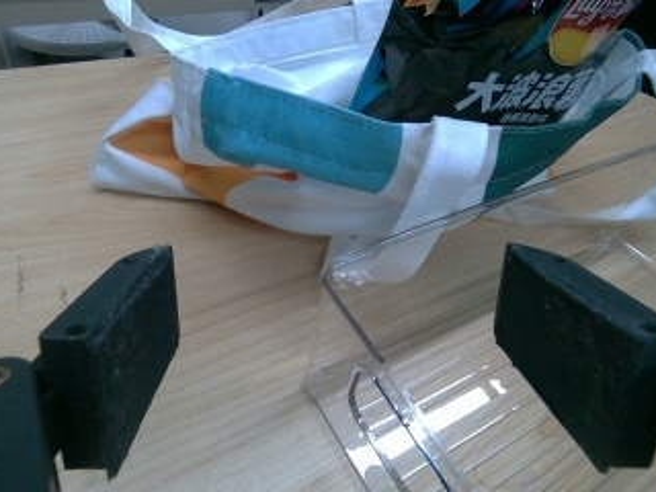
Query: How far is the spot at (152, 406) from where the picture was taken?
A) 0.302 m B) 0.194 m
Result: B
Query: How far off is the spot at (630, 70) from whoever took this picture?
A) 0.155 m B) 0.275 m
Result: B
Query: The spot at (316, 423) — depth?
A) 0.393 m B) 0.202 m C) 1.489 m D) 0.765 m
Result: B
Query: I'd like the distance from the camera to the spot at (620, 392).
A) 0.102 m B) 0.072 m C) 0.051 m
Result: B
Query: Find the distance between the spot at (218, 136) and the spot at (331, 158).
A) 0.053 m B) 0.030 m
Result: A
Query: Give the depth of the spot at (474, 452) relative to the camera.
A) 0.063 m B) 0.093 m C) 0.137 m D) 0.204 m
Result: D
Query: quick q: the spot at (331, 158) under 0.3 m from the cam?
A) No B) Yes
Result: B
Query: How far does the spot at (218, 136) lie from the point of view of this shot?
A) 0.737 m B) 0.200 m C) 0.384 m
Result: B
